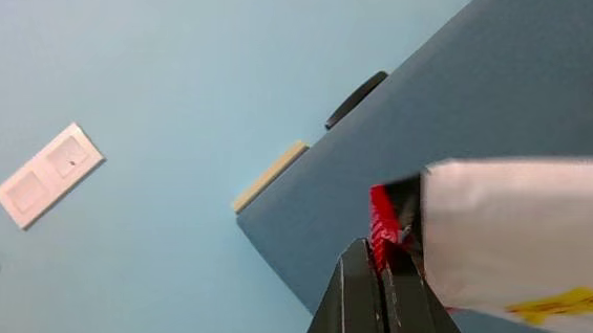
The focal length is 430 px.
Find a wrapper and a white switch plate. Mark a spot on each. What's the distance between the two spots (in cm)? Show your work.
Wrapper: at (545, 248), depth ≈ 9.9 cm
White switch plate: at (51, 169), depth ≈ 68.7 cm
Gap in the image plane ≈ 51.1 cm
Depth gap = 68.7 - 9.9 = 58.8 cm
Total distance = √(gap in the image plane² + depth gap²) = √(51.1² + 58.8²) = 77.9 cm
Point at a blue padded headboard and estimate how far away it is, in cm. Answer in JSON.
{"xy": [545, 75], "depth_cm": 56.0}
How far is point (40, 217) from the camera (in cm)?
67.9
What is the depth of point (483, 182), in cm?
9.2
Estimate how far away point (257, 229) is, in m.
0.549
